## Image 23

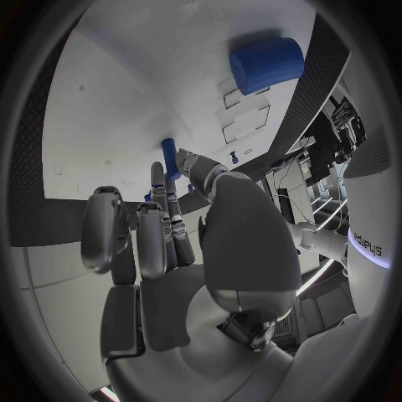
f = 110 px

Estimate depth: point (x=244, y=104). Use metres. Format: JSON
{"answer_m": 0.110}
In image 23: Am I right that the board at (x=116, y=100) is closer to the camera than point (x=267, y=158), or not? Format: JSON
{"answer": true}
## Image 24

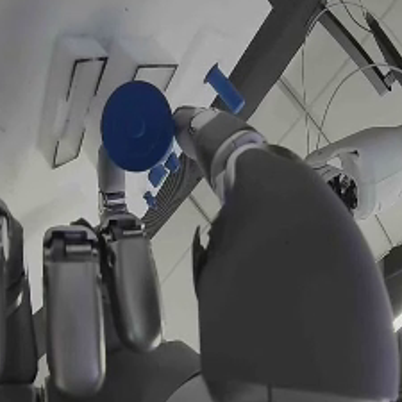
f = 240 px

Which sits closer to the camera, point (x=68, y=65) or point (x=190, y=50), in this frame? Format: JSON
{"answer": "point (x=68, y=65)"}
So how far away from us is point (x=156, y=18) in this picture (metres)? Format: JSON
{"answer_m": 0.118}
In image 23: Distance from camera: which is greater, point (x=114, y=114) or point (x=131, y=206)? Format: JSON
{"answer": "point (x=131, y=206)"}
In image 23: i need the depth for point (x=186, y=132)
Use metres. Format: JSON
{"answer_m": 0.142}
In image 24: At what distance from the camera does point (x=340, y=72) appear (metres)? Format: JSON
{"answer_m": 1.144}
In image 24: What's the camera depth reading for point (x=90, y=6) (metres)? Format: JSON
{"answer_m": 0.079}
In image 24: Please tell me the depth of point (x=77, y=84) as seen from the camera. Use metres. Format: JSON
{"answer_m": 0.087}
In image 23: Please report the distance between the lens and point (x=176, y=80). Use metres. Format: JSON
{"answer_m": 0.078}
